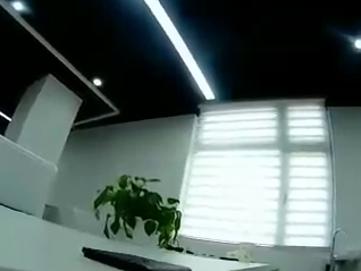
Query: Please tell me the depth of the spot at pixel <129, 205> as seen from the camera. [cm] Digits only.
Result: 99.4
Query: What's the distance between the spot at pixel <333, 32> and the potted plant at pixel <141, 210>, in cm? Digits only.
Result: 240.0
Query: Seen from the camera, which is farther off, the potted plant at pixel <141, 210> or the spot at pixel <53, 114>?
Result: spot at pixel <53, 114>
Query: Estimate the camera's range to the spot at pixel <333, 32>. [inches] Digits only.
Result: 75.4
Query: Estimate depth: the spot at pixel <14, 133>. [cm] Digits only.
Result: 258.2
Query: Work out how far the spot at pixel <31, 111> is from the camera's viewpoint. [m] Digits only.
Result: 2.623
